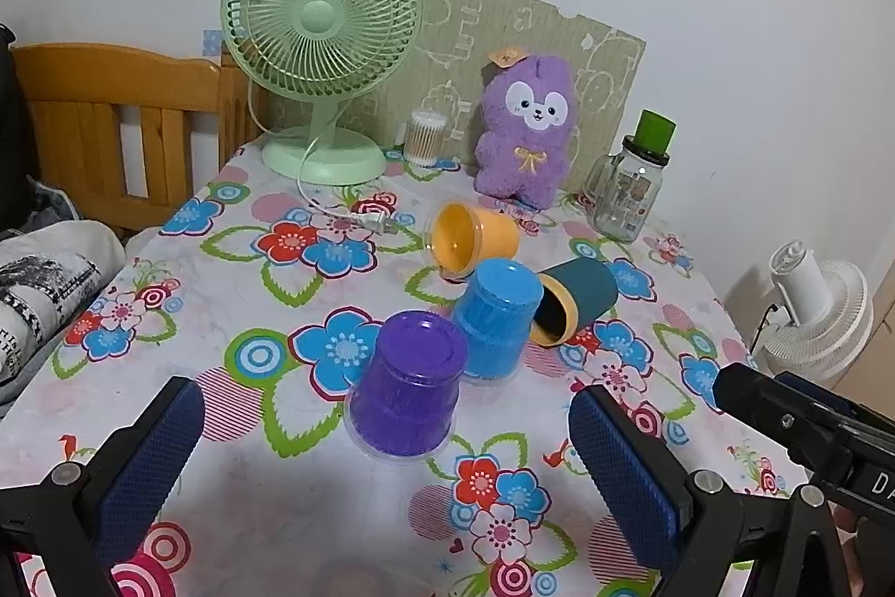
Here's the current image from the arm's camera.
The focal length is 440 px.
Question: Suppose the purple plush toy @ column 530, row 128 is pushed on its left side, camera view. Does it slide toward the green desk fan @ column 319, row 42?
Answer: No

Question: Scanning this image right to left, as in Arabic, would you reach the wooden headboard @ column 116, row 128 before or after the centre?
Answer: After

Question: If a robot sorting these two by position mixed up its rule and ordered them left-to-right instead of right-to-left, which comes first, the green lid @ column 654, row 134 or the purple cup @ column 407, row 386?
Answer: The purple cup

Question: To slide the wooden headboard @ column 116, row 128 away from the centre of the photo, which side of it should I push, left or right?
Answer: Right

